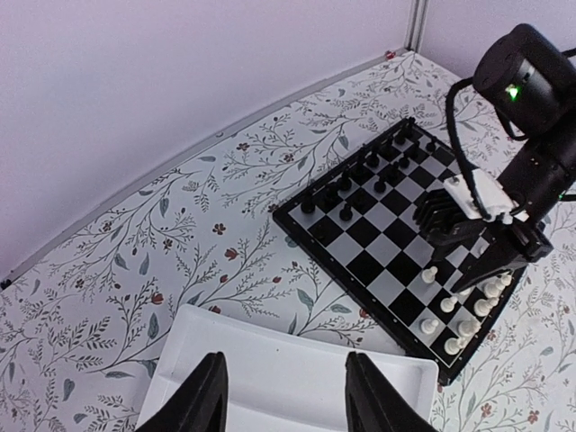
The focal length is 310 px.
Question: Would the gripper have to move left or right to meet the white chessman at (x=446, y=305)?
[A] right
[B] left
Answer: A

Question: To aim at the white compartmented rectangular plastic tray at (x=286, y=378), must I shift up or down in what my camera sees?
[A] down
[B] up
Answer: A

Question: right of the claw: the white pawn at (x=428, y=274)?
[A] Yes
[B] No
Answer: A

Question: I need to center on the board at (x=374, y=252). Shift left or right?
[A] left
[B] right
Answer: B

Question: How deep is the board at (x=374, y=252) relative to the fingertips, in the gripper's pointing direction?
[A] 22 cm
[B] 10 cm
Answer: A

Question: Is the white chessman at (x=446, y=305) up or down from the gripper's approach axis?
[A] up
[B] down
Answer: B

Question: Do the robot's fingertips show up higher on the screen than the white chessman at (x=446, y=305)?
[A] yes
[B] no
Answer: B

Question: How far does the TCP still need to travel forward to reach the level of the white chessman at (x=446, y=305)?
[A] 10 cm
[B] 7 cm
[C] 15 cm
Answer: C

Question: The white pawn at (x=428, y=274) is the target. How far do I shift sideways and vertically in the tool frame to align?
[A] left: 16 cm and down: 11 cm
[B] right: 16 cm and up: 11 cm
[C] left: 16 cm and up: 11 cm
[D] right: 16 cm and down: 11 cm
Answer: D

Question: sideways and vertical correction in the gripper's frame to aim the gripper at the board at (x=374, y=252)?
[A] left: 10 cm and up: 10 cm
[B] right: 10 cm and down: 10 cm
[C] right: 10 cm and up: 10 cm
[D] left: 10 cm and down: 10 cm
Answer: B

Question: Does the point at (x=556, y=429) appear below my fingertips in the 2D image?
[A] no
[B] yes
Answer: B

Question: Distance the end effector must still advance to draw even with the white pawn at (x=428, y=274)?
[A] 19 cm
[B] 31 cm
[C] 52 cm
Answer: A

